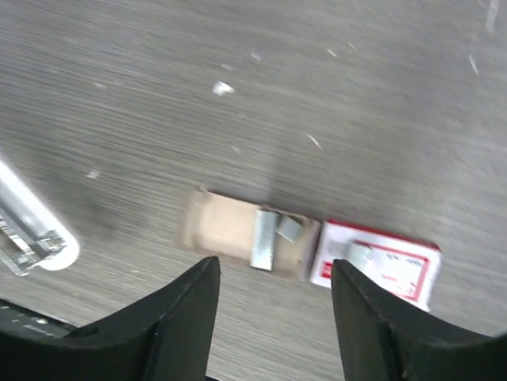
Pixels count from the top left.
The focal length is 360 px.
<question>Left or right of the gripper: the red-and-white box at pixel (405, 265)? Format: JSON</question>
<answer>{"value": "right"}</answer>
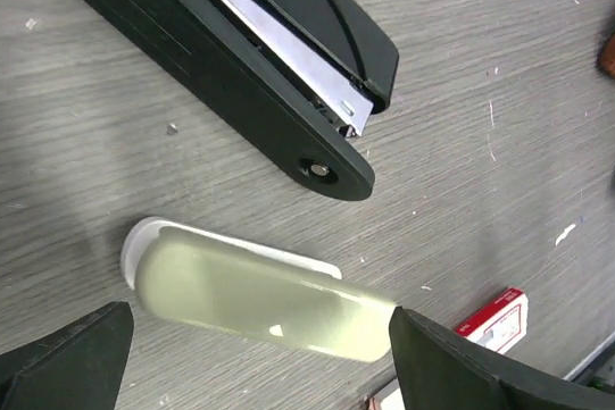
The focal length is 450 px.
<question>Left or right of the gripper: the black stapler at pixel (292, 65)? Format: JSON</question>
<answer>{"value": "right"}</answer>
